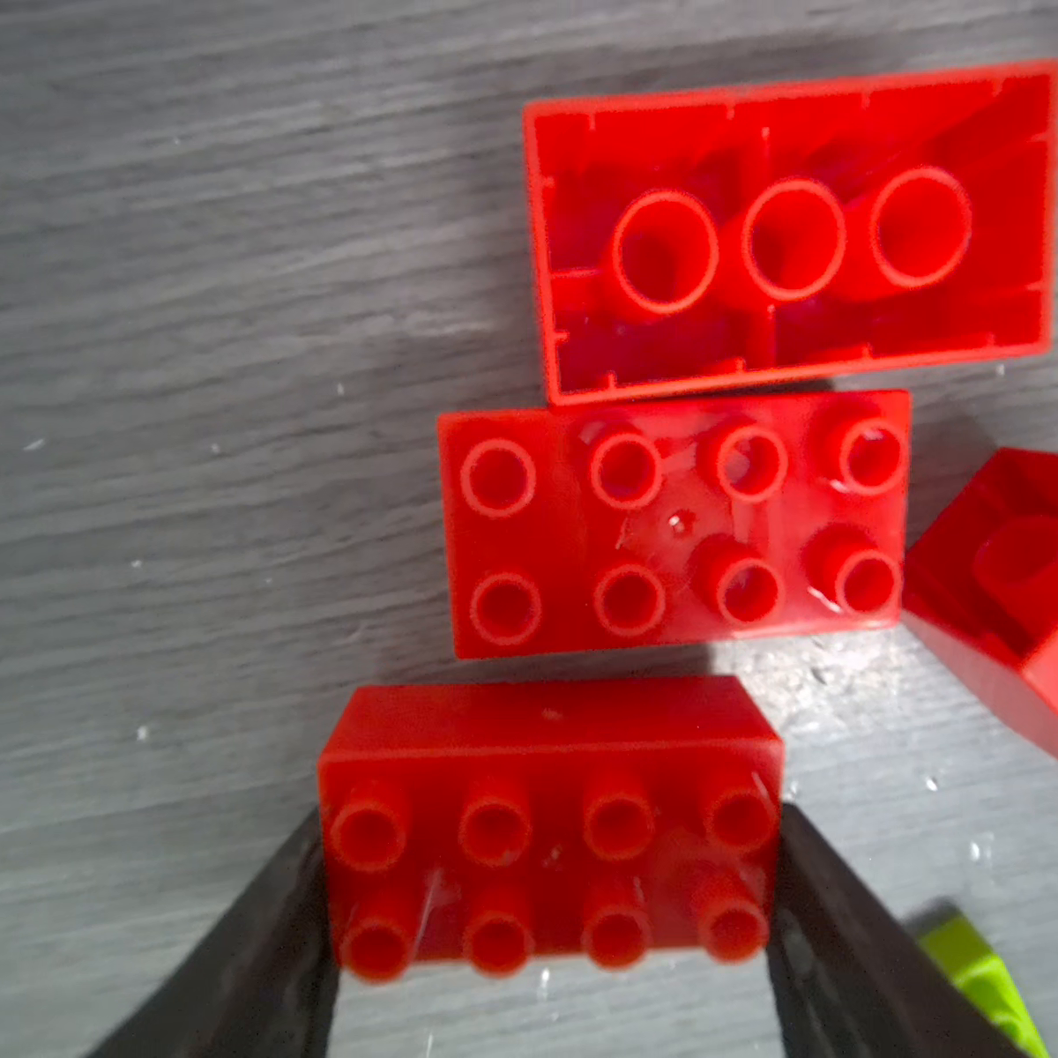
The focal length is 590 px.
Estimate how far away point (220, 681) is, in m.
0.099
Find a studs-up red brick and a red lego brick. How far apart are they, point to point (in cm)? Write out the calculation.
Studs-up red brick: pixel (671, 519), depth ≈ 7.8 cm
Red lego brick: pixel (541, 817), depth ≈ 8.1 cm
Difference across the image ≈ 4.2 cm
Depth difference = 8.1 - 7.8 = 0.3 cm
Total distance = sqrt(difference across the image^2 + depth difference^2) = sqrt(4.2^2 + 0.3^2) = 4.2 cm
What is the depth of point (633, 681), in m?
0.099
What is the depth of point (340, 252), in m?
0.089
